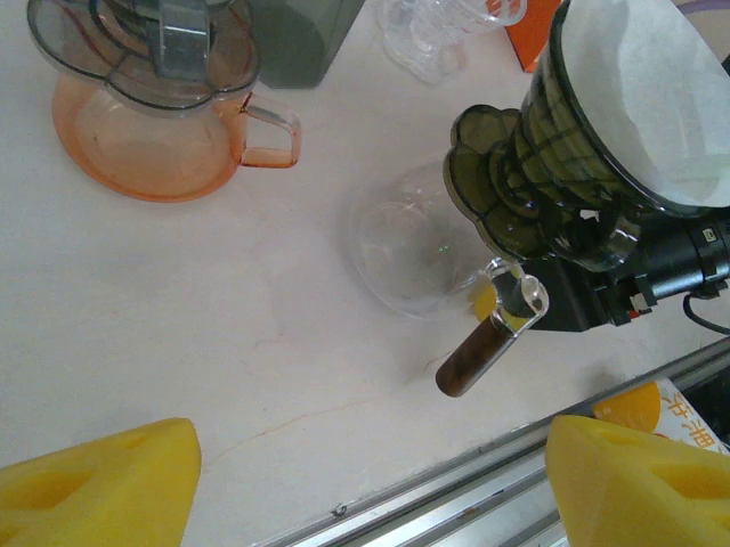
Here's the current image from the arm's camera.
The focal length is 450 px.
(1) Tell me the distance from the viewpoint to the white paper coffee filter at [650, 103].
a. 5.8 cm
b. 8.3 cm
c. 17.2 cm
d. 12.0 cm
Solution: c.
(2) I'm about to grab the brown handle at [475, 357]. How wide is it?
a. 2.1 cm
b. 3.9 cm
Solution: a.
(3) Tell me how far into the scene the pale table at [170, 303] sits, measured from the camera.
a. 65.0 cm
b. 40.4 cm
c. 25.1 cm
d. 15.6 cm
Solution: c.
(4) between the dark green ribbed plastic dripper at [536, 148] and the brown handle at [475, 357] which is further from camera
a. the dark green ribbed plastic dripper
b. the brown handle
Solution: b.
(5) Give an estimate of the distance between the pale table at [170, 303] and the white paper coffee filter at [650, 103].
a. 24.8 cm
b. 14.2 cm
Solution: a.
